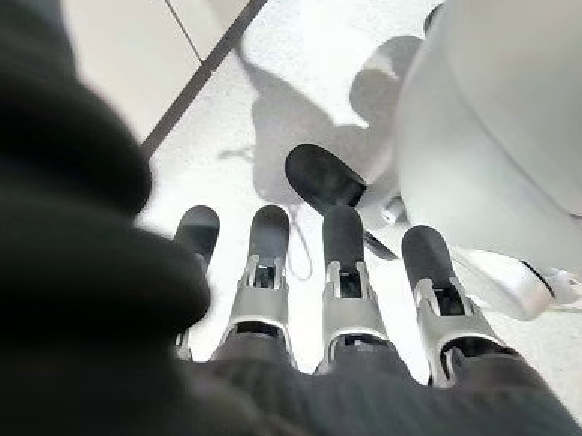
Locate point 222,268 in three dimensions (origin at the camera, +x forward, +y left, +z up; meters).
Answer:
(0.555, 0.080, -0.058)

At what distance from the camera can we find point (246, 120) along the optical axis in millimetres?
574

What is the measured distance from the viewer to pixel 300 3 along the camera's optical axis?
23.39 inches

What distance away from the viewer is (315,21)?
593 mm

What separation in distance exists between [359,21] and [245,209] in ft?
0.931

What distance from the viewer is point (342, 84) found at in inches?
23.17

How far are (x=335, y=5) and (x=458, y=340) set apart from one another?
1.933 feet

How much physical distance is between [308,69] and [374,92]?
3.46 inches

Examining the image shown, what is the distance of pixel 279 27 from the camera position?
588 mm

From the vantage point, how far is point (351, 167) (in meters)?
0.572

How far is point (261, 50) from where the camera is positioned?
1.912ft

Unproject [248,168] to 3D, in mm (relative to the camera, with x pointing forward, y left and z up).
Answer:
(570, 52, 63)

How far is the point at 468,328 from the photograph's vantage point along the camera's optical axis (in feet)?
0.306

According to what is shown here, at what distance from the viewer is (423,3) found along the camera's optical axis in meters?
0.605

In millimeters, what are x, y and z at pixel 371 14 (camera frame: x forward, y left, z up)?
(601, -104, 266)
